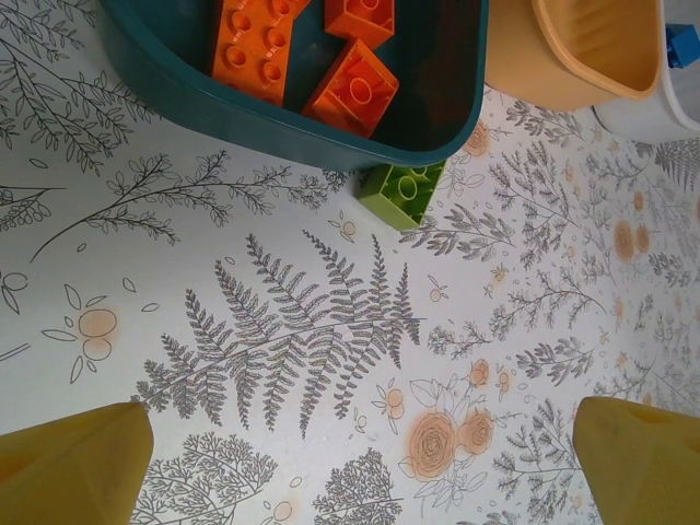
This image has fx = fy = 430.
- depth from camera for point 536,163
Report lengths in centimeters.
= 33.3
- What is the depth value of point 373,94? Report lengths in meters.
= 0.218
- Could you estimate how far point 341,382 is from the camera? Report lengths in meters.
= 0.224
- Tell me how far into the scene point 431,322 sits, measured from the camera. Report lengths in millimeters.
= 261
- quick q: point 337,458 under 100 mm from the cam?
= no
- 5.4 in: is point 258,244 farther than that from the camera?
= yes
